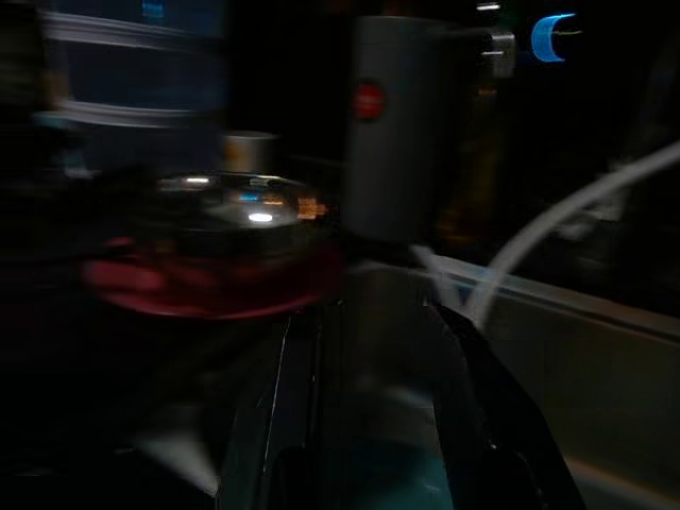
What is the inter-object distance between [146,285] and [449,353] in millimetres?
267

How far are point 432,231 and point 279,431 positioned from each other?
0.460 m

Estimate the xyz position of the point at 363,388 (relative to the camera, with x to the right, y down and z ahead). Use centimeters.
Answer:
(3.3, 16.9, 50.9)

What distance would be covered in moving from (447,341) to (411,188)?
0.400 metres

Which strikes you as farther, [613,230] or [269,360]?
[613,230]

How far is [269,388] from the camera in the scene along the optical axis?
0.245ft

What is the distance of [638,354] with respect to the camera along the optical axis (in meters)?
0.421

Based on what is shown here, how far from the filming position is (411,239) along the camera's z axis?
0.501m

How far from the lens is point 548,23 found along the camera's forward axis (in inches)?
18.80

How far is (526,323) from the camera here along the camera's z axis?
460 millimetres

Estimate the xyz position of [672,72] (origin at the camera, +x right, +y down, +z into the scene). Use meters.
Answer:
(0.311, -0.160, 0.394)

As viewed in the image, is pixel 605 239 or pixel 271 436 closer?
pixel 271 436

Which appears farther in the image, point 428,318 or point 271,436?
point 428,318

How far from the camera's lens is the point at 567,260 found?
49.2 centimetres

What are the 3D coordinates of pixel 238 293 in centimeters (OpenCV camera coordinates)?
(-6.8, 3.3, 30.0)

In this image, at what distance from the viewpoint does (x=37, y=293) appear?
1.130ft

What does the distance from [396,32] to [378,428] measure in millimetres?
432

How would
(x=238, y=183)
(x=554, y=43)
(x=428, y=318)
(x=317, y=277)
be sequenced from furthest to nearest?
(x=554, y=43) > (x=238, y=183) > (x=317, y=277) > (x=428, y=318)

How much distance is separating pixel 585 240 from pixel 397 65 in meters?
0.292

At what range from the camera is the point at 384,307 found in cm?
49.4

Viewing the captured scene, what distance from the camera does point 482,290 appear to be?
1.176 ft

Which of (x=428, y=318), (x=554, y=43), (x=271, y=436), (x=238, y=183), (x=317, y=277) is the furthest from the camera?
(x=554, y=43)

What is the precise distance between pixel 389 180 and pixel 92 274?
30.1cm
